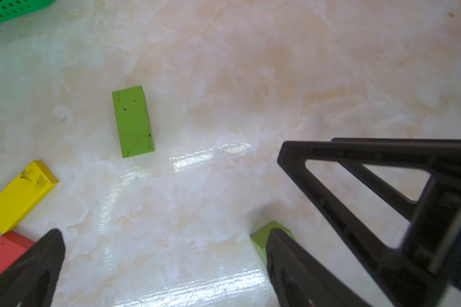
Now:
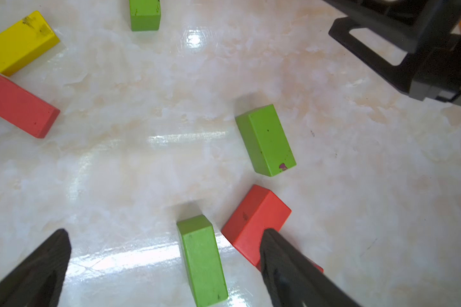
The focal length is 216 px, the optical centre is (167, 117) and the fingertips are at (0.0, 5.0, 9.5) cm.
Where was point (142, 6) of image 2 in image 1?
[134, 145]
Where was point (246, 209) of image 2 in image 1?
out of view
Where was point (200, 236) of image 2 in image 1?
out of view
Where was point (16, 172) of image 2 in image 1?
out of view
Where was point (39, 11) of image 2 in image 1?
[36, 159]
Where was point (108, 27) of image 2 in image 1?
[104, 157]
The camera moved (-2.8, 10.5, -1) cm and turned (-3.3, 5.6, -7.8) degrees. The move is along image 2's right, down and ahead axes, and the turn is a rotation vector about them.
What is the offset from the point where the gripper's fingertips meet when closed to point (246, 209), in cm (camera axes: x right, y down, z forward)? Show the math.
Same point in image 1: out of view, so can't triangulate
Depth by eye: about 21.2 cm
Right of the camera: about 7.8 cm
Down from the camera: about 8.6 cm
From the fingertips = (right, down, depth) - fingertips = (7.8, 8.6, 21.2) - (0.0, 5.0, 9.5) = (7.8, 3.6, 11.7) cm
Between the fingers? no
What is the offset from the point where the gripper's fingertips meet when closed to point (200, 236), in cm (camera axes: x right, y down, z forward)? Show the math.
Same point in image 1: out of view, so can't triangulate
Depth by eye: about 19.0 cm
Right of the camera: about 2.9 cm
Down from the camera: about 9.9 cm
From the fingertips = (right, down, depth) - fingertips = (2.9, 9.9, 19.0) - (0.0, 5.0, 9.5) = (2.9, 4.9, 9.5) cm
Between the fingers? no
